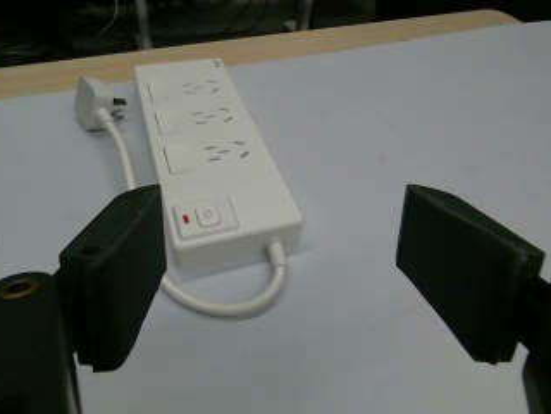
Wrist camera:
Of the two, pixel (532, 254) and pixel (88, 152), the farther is pixel (88, 152).
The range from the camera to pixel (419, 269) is 0.094 metres.
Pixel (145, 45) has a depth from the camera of 1.538 metres.
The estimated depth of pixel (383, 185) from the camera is 0.308 metres.
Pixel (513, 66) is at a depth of 0.474 metres.
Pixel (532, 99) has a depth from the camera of 0.428 metres.
